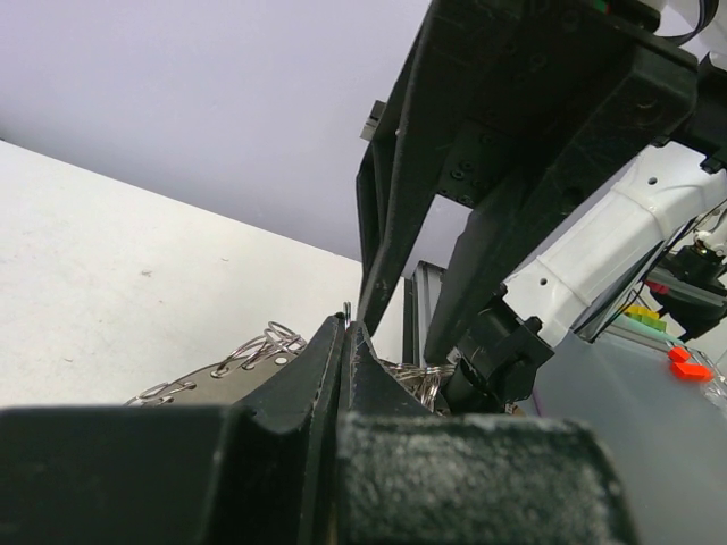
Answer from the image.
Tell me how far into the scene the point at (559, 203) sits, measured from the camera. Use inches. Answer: 5.8
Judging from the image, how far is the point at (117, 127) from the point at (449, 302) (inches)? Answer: 26.4
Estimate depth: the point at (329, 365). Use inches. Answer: 4.0
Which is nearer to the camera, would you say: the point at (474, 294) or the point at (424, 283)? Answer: point at (474, 294)
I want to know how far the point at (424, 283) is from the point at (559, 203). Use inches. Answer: 22.0
